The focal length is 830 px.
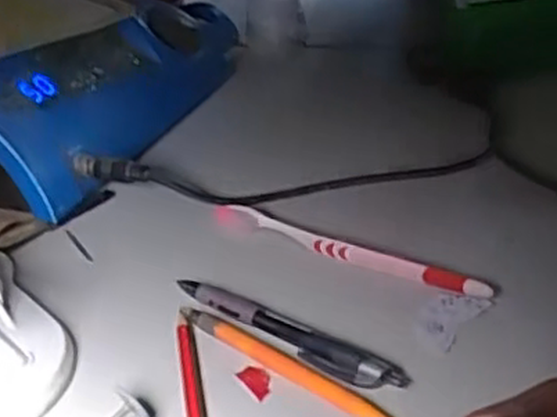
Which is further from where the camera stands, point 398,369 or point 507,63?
point 507,63

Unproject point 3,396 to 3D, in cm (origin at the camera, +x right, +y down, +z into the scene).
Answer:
(-12.7, 8.7, 39.2)

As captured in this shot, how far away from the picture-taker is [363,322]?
404mm

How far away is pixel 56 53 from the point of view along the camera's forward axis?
567mm

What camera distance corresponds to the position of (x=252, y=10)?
753 mm

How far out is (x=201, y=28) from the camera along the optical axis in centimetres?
67.9

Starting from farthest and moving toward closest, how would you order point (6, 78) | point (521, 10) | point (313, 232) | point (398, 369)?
point (521, 10)
point (6, 78)
point (313, 232)
point (398, 369)

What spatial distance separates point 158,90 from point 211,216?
0.161 meters

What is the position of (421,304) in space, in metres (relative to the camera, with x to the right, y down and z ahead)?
(0.072, 0.048, 0.412)

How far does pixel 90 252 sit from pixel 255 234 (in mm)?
98

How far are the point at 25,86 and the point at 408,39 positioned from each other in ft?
1.022

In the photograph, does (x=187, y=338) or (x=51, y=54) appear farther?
(x=51, y=54)

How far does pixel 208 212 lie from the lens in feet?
1.652

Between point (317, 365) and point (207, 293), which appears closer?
point (317, 365)

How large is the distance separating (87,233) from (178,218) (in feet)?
0.180

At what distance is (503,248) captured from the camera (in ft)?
1.470

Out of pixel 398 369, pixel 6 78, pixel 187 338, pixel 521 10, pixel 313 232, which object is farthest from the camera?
pixel 521 10

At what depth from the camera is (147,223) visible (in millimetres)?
506

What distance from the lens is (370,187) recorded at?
51.2cm

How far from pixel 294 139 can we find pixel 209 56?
93 mm

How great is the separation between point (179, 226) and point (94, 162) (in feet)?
0.233

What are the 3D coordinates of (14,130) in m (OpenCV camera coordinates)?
(-0.155, -0.045, 0.510)

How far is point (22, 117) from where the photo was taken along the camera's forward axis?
1.715 ft
